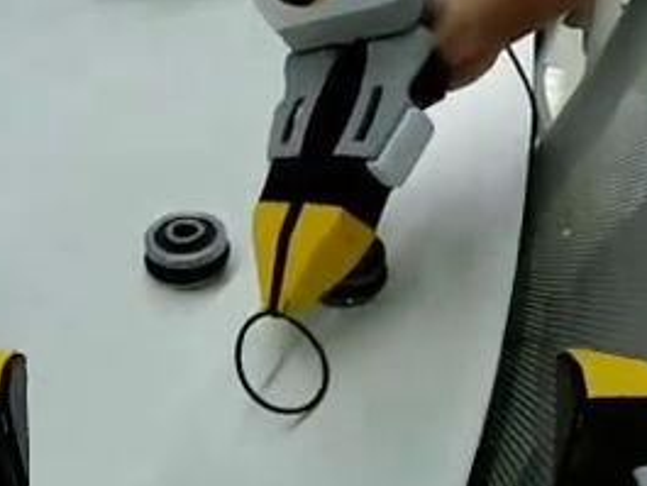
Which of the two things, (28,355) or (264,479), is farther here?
(28,355)

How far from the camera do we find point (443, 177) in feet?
1.134

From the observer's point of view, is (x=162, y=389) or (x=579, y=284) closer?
(x=162, y=389)

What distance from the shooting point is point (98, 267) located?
10.25 inches

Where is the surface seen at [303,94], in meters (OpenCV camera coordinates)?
(-0.010, -0.072, 0.242)

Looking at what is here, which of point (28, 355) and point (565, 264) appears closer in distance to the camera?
point (28, 355)

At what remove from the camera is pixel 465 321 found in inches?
9.45

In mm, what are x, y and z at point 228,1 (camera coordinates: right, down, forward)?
(-160, -393, 774)

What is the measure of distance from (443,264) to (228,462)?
0.152 m

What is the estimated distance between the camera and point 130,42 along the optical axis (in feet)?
1.897

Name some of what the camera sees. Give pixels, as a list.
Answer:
- ring [250, 367]

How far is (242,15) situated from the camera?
2.243ft

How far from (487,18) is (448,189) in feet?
0.376

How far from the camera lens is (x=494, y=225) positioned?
11.81 inches

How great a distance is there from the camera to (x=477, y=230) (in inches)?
11.66

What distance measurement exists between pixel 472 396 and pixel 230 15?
2.158 ft

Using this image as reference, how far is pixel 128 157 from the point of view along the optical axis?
353 millimetres

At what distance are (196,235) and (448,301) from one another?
12.7cm
